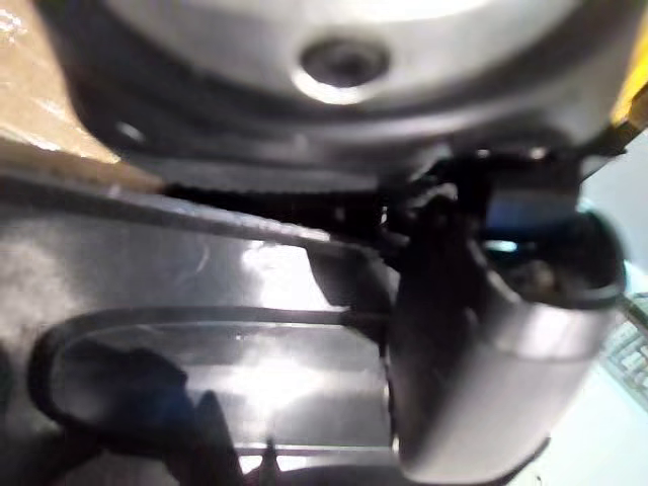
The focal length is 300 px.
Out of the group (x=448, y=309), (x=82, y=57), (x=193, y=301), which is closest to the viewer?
(x=82, y=57)

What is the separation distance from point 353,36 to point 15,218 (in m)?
0.06

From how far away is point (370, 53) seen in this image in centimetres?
4.0

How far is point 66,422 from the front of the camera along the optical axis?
0.09 metres

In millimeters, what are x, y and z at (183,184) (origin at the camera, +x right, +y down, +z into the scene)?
(-34, -17, 67)

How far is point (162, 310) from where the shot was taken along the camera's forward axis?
88 mm

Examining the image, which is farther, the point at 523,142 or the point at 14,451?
the point at 14,451

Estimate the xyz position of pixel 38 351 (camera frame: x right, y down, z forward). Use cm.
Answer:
(-7.8, 2.4, 7.8)

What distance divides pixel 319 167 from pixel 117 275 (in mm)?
53

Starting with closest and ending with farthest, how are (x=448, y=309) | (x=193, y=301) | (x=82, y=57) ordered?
(x=82, y=57)
(x=448, y=309)
(x=193, y=301)

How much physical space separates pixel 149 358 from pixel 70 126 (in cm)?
6.9

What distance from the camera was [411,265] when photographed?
0.07 meters

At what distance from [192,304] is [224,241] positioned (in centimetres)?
2.1

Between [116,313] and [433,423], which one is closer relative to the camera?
[433,423]

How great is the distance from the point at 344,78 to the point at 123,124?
0.04 m

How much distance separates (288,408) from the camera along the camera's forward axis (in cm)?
8.5

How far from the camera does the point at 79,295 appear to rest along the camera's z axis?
0.08 meters

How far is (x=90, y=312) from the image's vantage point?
0.08m

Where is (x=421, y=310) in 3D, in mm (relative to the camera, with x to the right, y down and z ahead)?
(19, 11, 69)

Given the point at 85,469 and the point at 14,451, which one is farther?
the point at 85,469

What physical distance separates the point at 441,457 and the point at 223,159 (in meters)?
0.07

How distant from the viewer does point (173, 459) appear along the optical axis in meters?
0.08

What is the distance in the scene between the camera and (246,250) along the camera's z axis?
0.299 ft
